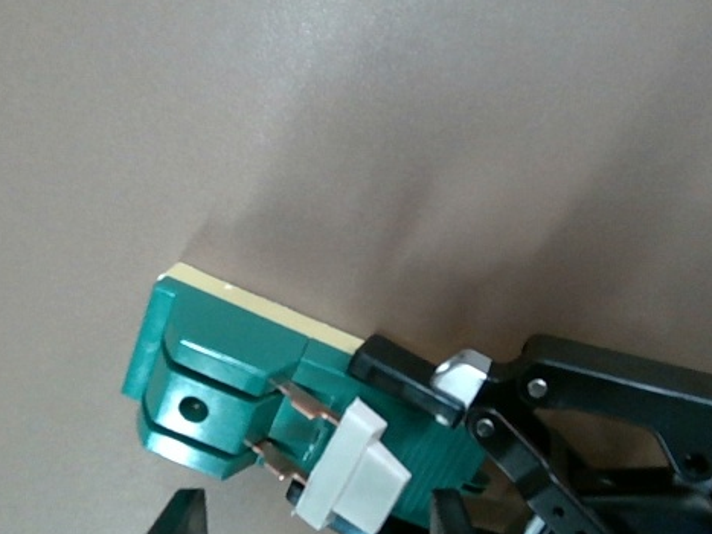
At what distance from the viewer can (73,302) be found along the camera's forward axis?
0.21m

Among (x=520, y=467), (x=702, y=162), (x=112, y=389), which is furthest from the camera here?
(x=112, y=389)

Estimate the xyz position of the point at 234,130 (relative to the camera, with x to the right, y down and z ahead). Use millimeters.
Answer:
(-40, -44, 194)

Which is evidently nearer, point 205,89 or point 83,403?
point 205,89

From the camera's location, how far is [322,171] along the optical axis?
195 millimetres

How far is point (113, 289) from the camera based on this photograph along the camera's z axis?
21.1 cm

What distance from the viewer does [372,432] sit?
0.16m

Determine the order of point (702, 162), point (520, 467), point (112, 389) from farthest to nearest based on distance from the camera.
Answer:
point (112, 389)
point (702, 162)
point (520, 467)

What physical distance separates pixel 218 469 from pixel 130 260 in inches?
3.20

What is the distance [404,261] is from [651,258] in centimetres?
8.1

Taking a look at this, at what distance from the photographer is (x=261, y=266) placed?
0.20 meters

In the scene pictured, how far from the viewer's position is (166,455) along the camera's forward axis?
17.3cm

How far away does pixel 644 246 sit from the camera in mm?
193

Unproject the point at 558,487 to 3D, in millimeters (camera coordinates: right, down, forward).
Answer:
(56, 61, 160)

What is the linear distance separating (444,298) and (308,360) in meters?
0.05

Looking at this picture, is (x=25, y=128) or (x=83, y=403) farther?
(x=83, y=403)

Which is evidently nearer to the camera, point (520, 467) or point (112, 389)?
point (520, 467)

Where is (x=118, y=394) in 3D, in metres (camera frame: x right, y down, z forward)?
(-0.091, 0.049, 0.222)

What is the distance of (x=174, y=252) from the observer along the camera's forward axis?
0.675 feet

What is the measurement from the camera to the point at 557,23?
17.9 cm

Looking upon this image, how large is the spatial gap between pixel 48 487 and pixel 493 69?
9.12 inches

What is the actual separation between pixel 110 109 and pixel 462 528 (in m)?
0.17
